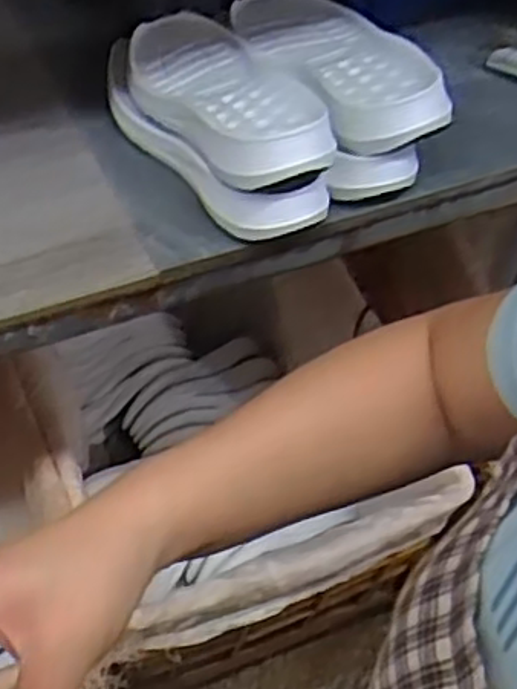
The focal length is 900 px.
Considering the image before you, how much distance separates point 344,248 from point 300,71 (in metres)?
0.155

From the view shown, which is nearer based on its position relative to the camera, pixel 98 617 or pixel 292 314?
pixel 98 617

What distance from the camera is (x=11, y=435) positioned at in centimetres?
107.2

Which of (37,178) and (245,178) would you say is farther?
(37,178)

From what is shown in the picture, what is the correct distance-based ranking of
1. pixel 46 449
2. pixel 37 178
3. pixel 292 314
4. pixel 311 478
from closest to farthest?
1. pixel 311 478
2. pixel 37 178
3. pixel 46 449
4. pixel 292 314

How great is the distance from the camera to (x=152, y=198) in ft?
2.444

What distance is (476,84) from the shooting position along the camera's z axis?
87.2 centimetres

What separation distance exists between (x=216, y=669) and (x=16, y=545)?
1.111 meters

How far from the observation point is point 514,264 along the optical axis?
876 millimetres

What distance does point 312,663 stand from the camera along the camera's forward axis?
1461mm

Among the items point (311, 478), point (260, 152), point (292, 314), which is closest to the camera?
point (311, 478)

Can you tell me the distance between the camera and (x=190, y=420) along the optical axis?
56.53 inches

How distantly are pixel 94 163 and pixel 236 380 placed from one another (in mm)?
749

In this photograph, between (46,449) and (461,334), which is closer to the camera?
(461,334)

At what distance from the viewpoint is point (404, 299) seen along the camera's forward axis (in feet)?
4.598

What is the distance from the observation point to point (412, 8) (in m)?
0.960

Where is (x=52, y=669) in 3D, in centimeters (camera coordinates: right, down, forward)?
(-7.6, 11.9, 31.8)

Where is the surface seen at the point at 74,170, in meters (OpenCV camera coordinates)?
(-0.156, -0.146, 0.774)

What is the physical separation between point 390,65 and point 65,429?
0.867 metres

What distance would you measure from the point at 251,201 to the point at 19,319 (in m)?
0.191

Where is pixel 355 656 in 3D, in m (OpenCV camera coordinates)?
(0.165, 0.526, 1.484)

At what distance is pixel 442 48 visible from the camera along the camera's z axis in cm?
91.1

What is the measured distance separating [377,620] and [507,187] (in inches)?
36.59
